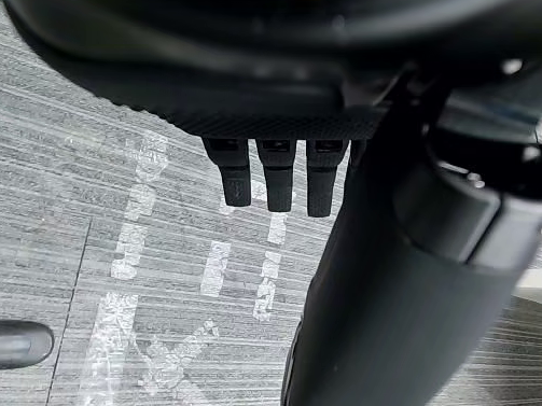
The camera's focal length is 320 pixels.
| the floor at pixel x=27, y=206 distance from viewpoint | 21.0 inches |
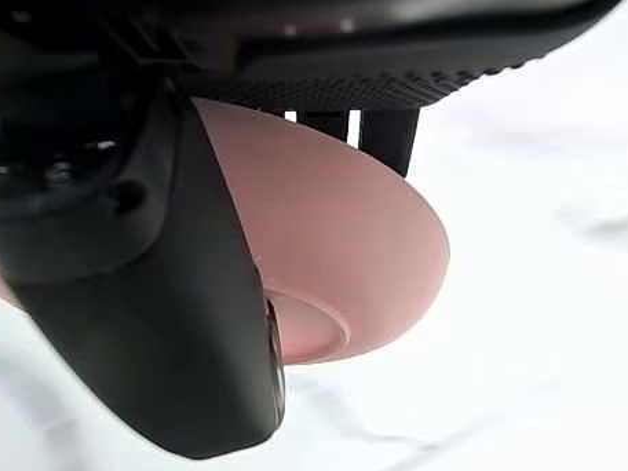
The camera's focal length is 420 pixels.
| the bowl at pixel x=351, y=247 distance from viewpoint | 3.6 inches |
